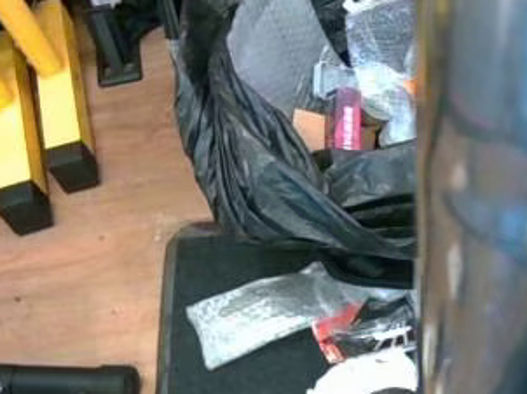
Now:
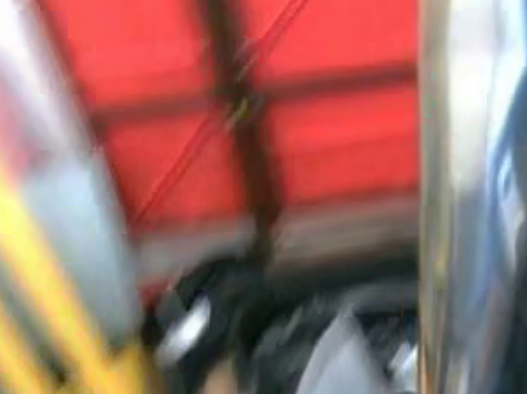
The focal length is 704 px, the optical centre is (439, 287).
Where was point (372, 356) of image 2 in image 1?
[315, 3]
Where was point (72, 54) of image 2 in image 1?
out of view
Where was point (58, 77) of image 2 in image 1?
out of view
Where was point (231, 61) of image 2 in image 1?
out of view
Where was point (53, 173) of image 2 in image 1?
out of view
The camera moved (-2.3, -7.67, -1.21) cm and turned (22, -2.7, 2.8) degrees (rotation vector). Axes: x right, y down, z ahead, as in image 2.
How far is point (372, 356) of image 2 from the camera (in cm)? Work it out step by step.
In image 1: (315, 3)
Lens distortion: small
With the camera's turn undone = (315, 3) rotated by (-22, 2.7, -2.8) degrees = (351, 293)
Parallax in y = 293 - 356 = -63 px
Pixels from centre = 293 - 287 = 6 px
Depth = (focal length * move down - pixels from centre * move ahead) / parallax = (704 * (-7.67) - 6 * (-1.21)) / (-63) = (-5399.68 - (-7.26)) / (-63) = -5392.42 / (-63) = 85.6 cm
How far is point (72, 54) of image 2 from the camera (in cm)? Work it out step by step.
In image 1: out of view, so can't triangulate
Depth by eye ≈ 89.0 cm
